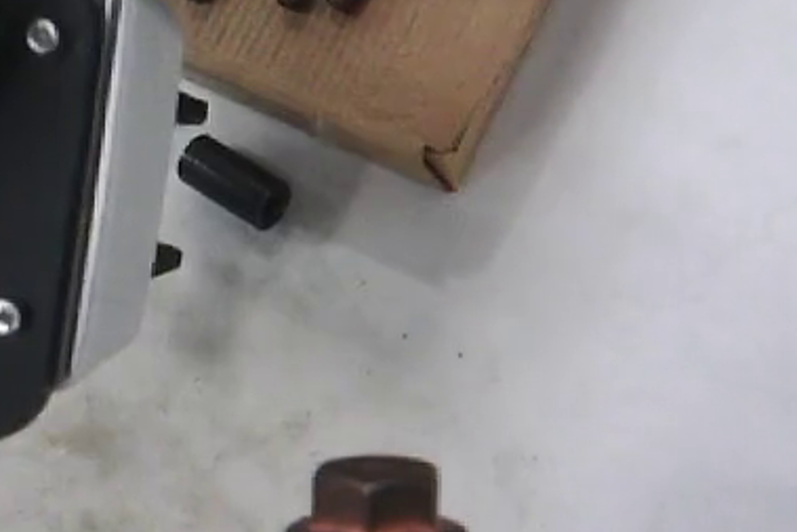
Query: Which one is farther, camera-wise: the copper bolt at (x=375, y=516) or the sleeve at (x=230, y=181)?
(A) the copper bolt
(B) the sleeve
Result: B
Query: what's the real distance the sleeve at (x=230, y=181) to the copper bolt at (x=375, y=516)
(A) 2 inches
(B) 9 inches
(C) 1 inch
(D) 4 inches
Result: B
